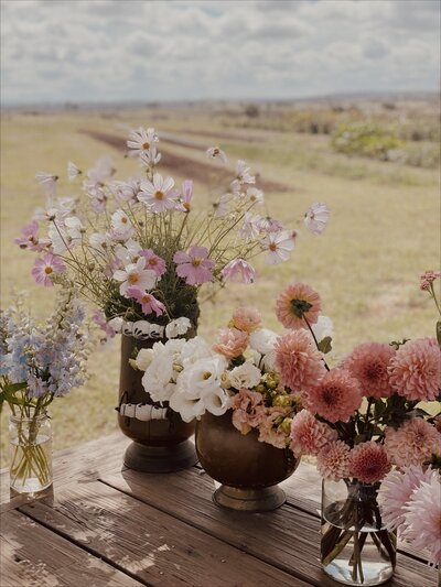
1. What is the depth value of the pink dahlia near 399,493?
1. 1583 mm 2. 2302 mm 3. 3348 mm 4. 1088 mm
1. 1583 mm
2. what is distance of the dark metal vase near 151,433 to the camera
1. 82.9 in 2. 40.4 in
1. 82.9 in
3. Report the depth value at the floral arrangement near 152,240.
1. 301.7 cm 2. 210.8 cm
2. 210.8 cm
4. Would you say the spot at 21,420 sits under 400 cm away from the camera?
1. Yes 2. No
1. Yes
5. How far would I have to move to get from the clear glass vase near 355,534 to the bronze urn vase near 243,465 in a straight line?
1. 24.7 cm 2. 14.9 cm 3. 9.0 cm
1. 24.7 cm
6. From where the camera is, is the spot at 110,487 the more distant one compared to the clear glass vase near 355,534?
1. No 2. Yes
2. Yes
